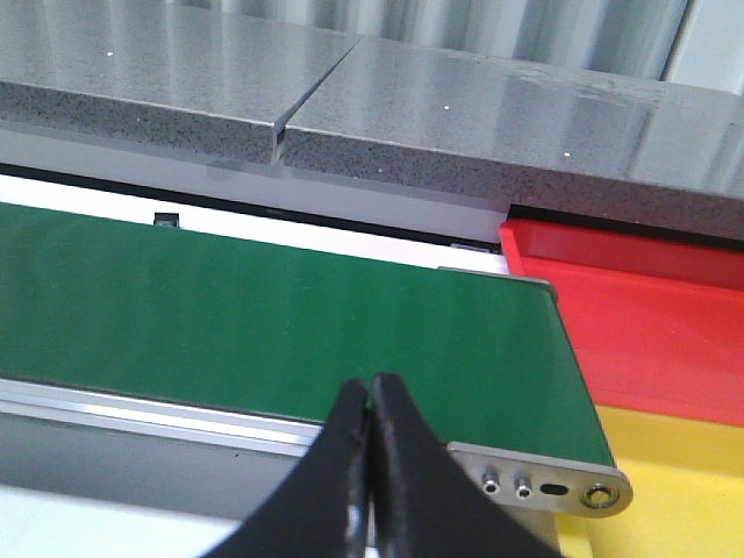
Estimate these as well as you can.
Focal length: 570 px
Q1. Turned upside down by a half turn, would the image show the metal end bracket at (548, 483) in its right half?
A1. No.

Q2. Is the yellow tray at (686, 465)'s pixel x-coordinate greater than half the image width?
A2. Yes.

